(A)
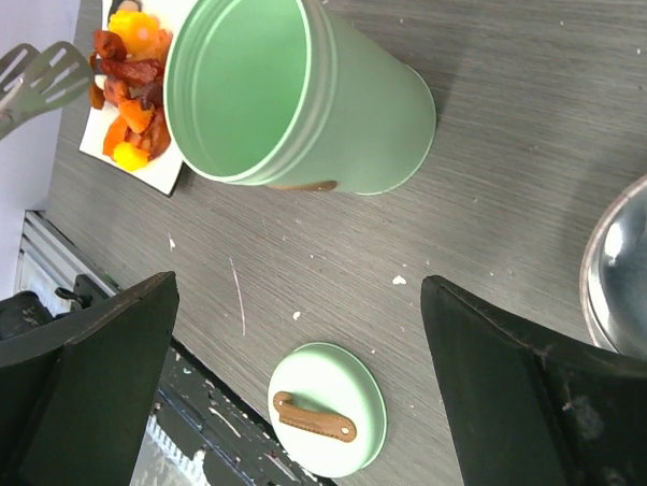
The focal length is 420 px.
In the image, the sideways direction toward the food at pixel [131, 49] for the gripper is left.
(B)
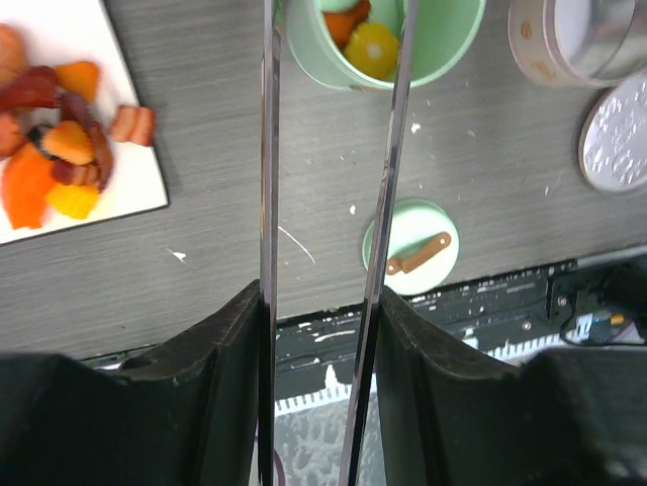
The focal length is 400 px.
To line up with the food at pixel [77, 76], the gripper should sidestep left.
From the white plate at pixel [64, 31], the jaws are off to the right as seen in the photo.
